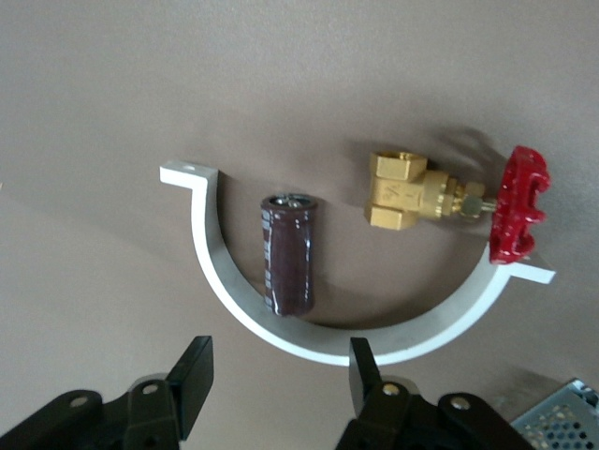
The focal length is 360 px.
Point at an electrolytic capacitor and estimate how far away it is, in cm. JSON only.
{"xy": [288, 253], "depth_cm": 18.6}
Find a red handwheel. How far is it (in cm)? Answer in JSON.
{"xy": [517, 206], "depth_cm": 13.8}
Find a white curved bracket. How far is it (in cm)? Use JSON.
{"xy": [226, 281], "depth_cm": 20.5}
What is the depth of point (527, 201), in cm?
14.0
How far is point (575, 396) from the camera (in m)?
0.21
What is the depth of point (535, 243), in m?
0.19
